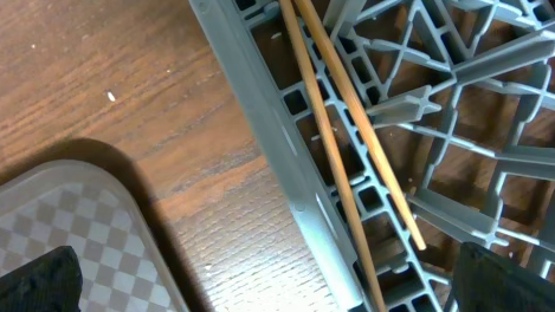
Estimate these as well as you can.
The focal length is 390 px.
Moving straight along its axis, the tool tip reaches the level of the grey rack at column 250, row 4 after 163 mm.
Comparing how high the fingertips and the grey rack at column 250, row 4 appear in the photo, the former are lower.
